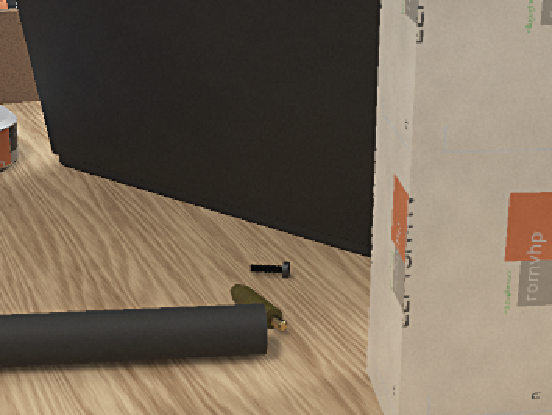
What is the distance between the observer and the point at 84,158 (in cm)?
85.9

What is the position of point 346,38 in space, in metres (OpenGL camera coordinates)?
(0.037, 0.089, -0.658)

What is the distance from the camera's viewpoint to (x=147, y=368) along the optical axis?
0.590 metres

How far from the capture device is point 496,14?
46.4 centimetres

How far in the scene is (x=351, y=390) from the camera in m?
0.571

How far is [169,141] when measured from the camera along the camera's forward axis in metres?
0.793

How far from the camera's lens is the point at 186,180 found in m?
0.800

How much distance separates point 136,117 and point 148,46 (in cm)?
5.8

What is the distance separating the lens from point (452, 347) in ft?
1.669

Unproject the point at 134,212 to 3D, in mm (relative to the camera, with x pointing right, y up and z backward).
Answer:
(-89, -3, -793)

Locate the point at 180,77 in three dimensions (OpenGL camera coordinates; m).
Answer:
(-0.058, 0.078, -0.758)

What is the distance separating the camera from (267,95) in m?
0.716

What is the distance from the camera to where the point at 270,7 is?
0.683 metres
